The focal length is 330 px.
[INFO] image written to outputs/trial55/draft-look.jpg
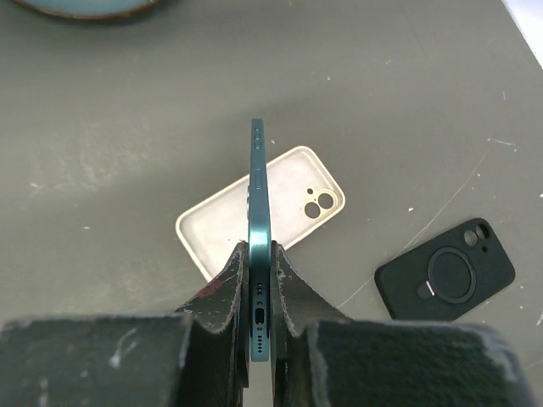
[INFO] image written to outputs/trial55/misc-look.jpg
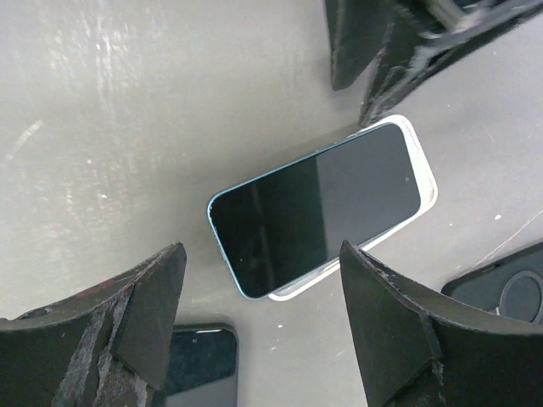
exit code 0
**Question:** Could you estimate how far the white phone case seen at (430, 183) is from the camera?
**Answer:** 26.0cm.

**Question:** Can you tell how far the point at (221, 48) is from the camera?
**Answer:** 21.0cm.

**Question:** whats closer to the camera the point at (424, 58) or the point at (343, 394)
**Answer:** The point at (424, 58).

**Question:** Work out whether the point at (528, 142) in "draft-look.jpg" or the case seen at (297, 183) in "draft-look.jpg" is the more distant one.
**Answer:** The point at (528, 142) in "draft-look.jpg".

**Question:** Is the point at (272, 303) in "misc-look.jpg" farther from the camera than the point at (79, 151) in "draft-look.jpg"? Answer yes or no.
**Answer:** No.

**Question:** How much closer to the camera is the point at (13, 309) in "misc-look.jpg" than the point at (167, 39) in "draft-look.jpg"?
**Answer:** 15.5cm.

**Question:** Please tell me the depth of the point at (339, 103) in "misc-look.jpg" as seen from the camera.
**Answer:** 23.6cm.

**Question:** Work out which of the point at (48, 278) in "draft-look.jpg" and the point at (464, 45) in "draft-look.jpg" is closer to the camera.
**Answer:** The point at (48, 278) in "draft-look.jpg".

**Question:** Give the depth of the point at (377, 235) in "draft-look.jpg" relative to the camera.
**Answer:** 33.1cm.

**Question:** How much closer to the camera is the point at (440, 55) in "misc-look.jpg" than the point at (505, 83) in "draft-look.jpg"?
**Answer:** 27.6cm.

